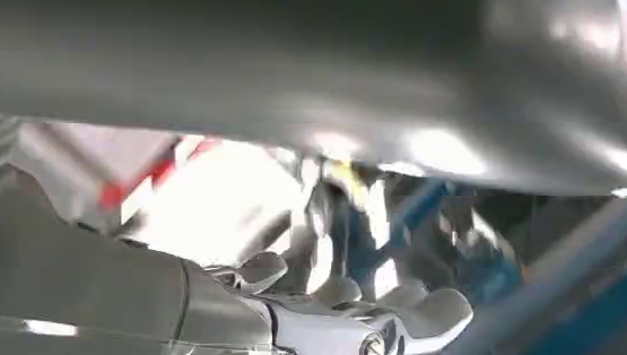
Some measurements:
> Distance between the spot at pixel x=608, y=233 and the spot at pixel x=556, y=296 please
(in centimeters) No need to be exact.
Roughly 40 cm
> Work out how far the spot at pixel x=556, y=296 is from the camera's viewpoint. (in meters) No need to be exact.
Roughly 2.36 m
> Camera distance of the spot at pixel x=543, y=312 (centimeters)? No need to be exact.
Roughly 237 cm
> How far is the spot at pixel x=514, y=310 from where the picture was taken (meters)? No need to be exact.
Roughly 2.41 m
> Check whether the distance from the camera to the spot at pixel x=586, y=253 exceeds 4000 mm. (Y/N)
N
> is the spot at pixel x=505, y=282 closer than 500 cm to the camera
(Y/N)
Y
